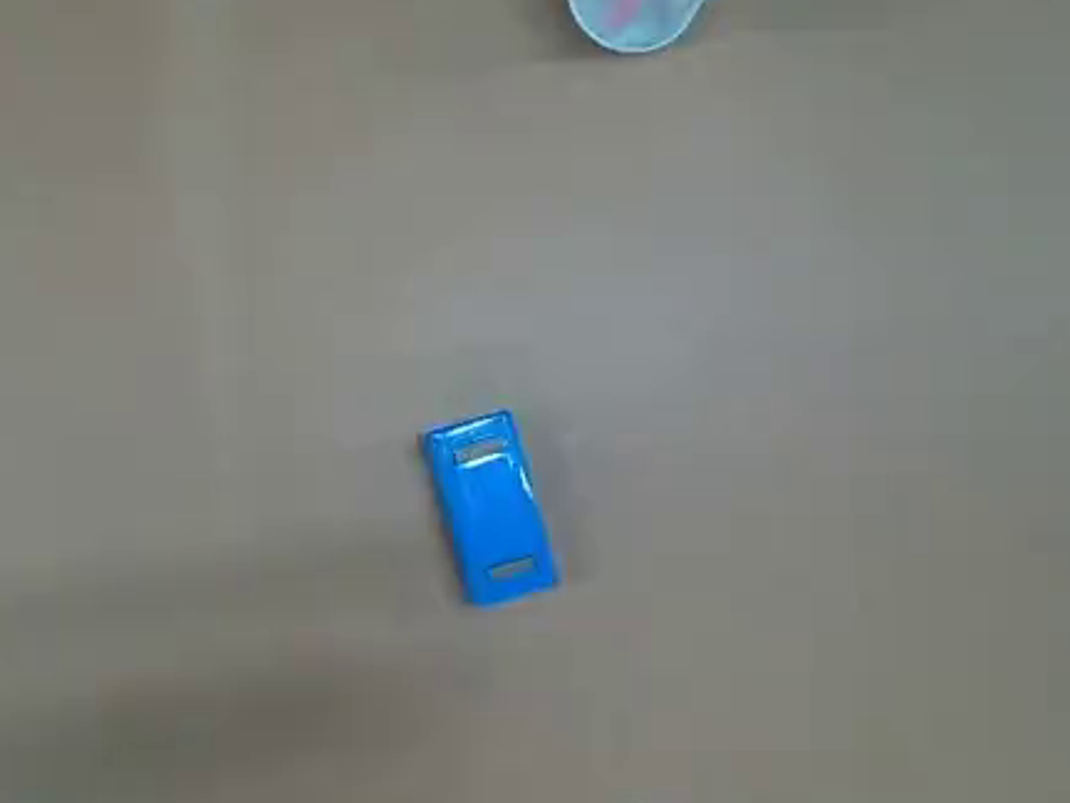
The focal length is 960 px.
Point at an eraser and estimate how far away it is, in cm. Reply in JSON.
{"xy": [491, 509], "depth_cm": 56.0}
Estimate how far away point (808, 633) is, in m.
0.596
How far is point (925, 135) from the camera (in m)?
0.583
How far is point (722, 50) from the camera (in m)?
0.580
